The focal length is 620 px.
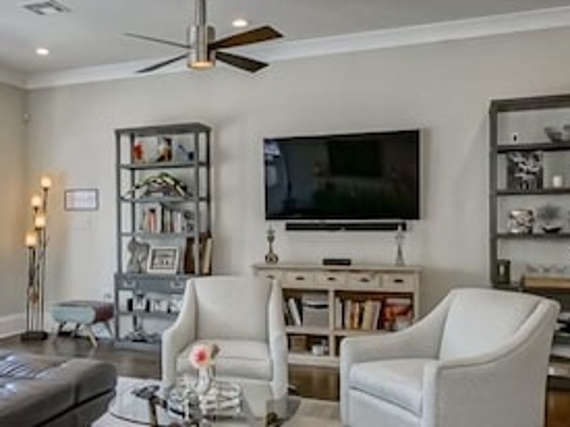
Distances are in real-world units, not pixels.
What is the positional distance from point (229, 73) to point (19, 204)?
2811 mm

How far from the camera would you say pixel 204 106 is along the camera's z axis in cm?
621

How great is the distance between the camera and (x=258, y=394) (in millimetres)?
3302

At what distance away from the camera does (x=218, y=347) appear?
4130 mm

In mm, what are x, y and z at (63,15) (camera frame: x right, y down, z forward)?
(-1782, -1587, 4763)

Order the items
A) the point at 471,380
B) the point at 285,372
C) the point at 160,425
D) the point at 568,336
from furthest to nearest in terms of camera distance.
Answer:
1. the point at 568,336
2. the point at 285,372
3. the point at 471,380
4. the point at 160,425

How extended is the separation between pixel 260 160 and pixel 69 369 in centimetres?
315

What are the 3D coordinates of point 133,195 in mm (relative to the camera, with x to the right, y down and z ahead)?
(-1568, -181, 6230)

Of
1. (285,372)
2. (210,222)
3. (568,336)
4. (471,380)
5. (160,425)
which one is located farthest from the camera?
(210,222)

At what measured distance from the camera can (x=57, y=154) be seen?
668 centimetres

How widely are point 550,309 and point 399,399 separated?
0.95 m

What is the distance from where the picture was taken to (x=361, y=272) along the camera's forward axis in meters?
5.41

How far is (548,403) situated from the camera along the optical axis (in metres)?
4.69

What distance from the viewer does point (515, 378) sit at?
3.45 meters

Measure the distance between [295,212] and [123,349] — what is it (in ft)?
6.95

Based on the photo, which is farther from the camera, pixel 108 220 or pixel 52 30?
pixel 108 220

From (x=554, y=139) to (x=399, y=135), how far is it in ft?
3.80

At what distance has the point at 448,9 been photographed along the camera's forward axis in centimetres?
517

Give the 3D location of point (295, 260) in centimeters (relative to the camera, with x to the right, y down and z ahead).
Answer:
(6, 44, 595)

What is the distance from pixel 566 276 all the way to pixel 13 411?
4.36m

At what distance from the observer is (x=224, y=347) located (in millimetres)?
4203

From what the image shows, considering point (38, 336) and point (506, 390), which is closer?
point (506, 390)

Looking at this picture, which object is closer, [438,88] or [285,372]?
[285,372]
